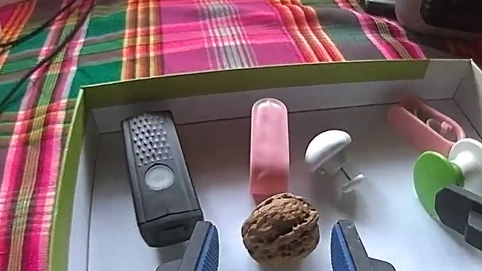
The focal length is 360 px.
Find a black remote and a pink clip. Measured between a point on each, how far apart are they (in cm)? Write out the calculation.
Black remote: pixel (167, 207), depth ≈ 13.8 cm
Pink clip: pixel (422, 127), depth ≈ 19.1 cm
Difference in the image plane ≈ 13.0 cm
Depth difference = 19.1 − 13.8 = 5.3 cm
Straight-line distance = √(difference in the image plane² + depth difference²) = √(13.0² + 5.3²) = 14.0 cm
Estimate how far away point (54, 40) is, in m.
0.257
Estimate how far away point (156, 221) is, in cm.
13.4
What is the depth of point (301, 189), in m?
0.177
